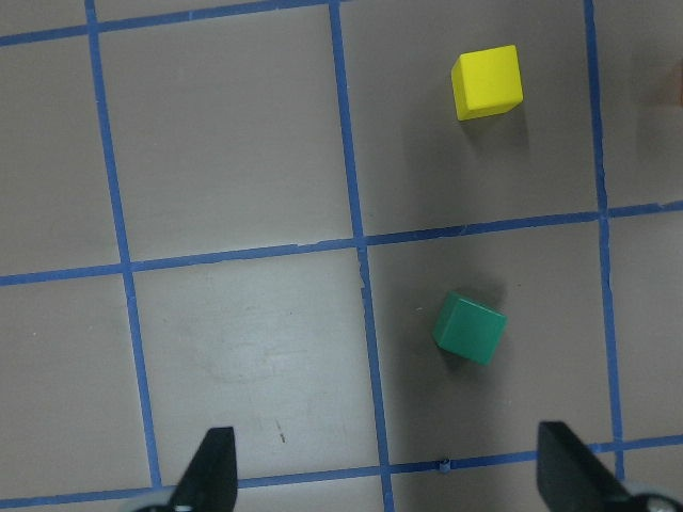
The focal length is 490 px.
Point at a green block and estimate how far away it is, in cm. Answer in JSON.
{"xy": [467, 331], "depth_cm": 45.7}
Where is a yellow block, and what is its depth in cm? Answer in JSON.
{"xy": [487, 80], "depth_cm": 43.9}
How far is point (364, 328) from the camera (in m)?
0.511
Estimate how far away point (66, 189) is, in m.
0.506
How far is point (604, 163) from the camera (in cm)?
49.2
